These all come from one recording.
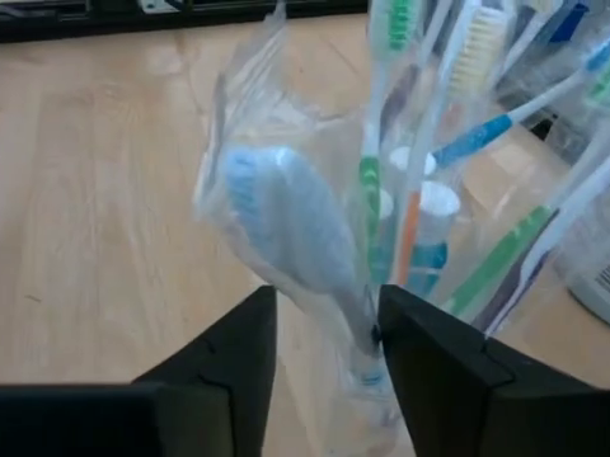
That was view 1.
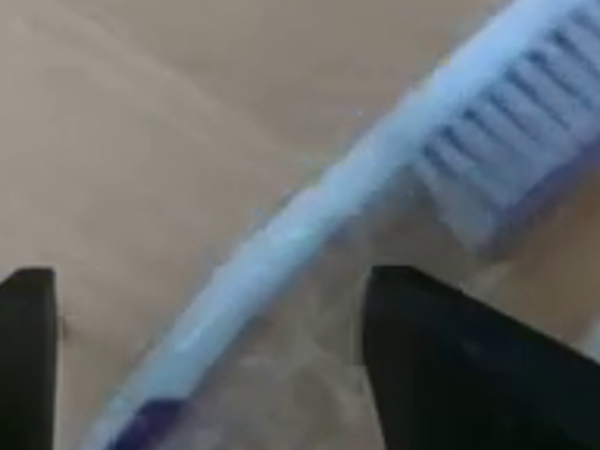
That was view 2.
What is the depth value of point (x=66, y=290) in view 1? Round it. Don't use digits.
twenty-four centimetres

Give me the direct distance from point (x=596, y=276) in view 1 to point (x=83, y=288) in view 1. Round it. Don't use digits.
thirty-one centimetres

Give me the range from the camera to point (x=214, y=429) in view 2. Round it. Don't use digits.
twelve centimetres

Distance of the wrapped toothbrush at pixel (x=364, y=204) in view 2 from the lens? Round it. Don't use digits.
twelve centimetres

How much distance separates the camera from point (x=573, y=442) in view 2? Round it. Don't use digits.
seven centimetres

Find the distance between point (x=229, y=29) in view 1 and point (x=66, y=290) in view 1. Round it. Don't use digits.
forty-one centimetres

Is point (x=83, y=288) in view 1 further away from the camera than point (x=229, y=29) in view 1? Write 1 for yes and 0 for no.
0

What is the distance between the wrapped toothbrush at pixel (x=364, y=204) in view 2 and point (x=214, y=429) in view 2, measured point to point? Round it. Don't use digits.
three centimetres

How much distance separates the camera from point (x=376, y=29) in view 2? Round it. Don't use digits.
eleven centimetres

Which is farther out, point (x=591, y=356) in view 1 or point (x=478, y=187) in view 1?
point (x=478, y=187) in view 1

